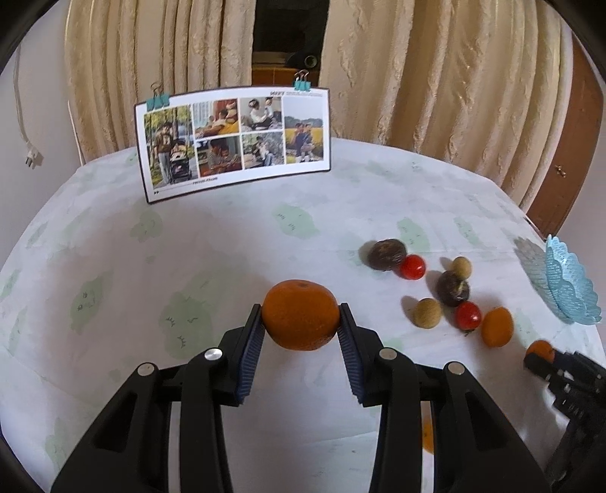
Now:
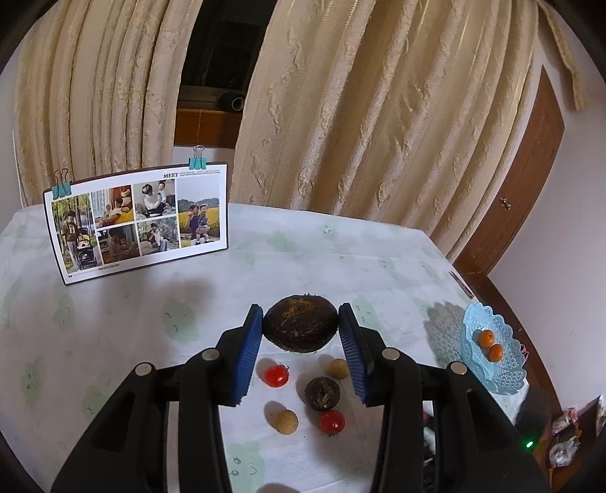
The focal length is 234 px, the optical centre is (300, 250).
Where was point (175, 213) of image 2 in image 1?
[282, 128]
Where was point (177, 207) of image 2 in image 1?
[283, 123]
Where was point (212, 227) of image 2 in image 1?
[316, 146]
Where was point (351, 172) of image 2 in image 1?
[424, 122]
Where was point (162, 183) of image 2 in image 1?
[269, 99]
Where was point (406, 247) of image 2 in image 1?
[483, 189]
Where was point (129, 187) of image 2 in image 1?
[235, 100]
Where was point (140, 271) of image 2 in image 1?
[241, 186]
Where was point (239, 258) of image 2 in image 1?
[344, 177]
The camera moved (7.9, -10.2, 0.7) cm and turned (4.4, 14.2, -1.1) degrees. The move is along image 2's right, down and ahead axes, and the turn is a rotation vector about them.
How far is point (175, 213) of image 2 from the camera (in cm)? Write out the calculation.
In image 1: (282, 128)
Lens distortion: too large to triangulate
Depth: about 29.9 cm
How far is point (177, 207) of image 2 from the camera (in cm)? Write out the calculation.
In image 1: (283, 123)
Lens distortion: too large to triangulate
Depth: about 29.7 cm
